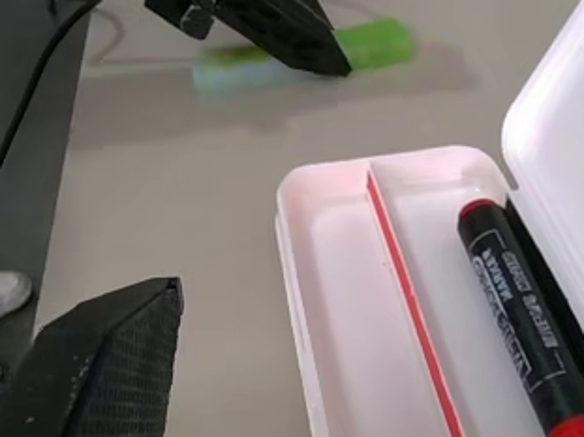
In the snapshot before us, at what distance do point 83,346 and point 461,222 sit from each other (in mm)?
209

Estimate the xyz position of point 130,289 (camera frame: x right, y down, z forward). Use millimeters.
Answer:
(-20, 9, 95)

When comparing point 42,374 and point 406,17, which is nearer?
point 42,374

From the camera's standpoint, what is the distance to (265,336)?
0.26 meters

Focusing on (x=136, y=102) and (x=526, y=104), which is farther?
(x=136, y=102)

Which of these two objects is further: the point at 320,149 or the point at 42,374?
the point at 320,149

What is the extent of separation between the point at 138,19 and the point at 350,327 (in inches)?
10.20

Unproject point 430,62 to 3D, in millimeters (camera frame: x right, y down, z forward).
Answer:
(71, -80, 377)

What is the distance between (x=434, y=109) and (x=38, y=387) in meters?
0.30

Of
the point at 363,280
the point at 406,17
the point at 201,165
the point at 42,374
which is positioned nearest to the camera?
the point at 42,374

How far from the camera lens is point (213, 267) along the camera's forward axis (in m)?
0.28

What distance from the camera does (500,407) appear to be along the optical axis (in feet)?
0.73

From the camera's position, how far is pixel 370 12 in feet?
1.38

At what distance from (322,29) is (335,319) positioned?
161 mm

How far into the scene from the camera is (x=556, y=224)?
258 mm

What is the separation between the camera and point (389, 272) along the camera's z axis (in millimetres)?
270

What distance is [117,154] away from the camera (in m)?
0.34

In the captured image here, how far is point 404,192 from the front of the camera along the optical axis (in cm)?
29.6

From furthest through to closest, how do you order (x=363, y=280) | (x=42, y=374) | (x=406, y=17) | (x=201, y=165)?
(x=406, y=17) > (x=201, y=165) > (x=363, y=280) > (x=42, y=374)

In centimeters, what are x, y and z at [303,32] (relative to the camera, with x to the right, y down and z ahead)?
(0.6, -8.8, 35.3)

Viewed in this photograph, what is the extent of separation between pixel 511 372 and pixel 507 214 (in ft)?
0.20

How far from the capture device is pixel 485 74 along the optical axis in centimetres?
36.6

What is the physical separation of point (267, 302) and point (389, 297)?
0.04 m
